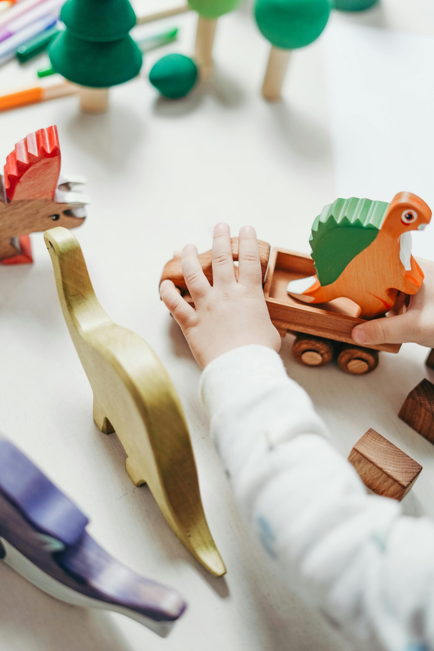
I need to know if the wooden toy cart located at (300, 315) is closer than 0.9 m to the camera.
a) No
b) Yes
b
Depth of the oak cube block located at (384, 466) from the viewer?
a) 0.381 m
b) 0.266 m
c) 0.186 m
a
